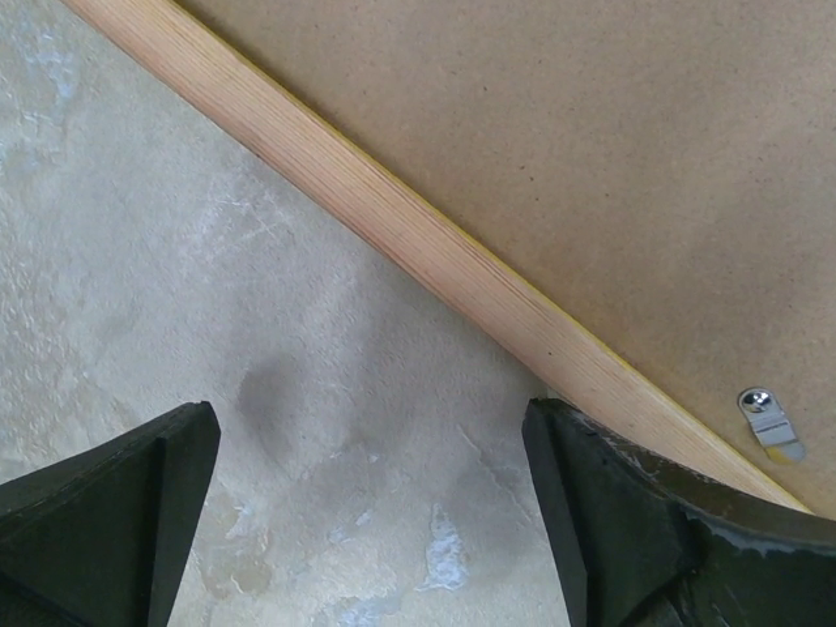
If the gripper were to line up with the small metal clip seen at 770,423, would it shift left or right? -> Right, judging by the image.
